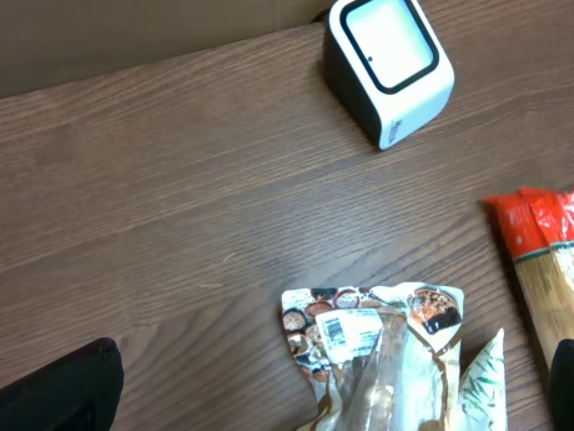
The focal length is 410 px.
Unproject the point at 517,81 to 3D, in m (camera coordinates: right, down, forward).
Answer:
(0.255, -0.148, 0.423)

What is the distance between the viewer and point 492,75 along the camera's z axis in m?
0.42

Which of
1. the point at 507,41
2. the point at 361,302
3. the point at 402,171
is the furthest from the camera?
the point at 507,41

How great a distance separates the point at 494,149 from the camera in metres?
0.40

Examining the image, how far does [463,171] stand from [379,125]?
10.8cm

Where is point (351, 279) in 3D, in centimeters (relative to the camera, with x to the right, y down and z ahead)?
(5.9, 5.8, 36.4)

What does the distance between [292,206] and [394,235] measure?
0.10 metres

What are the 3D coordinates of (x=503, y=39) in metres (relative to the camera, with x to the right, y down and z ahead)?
(0.248, -0.202, 0.439)

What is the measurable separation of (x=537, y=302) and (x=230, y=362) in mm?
268

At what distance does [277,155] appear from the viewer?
39.9cm

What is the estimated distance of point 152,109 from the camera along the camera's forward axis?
1.360ft

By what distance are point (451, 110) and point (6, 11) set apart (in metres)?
0.41

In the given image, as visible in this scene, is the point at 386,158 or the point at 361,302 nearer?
the point at 361,302

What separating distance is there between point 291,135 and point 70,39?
216mm

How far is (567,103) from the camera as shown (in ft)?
1.36

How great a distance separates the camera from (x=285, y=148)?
0.40 metres

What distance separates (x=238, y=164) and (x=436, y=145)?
0.20m

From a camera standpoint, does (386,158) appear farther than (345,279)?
Yes

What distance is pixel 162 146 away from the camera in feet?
1.32

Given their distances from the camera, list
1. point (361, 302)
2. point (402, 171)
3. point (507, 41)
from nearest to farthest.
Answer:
1. point (361, 302)
2. point (402, 171)
3. point (507, 41)

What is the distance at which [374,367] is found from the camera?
29.9 centimetres

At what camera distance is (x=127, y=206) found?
1.267 ft

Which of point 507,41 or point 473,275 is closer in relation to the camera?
point 473,275
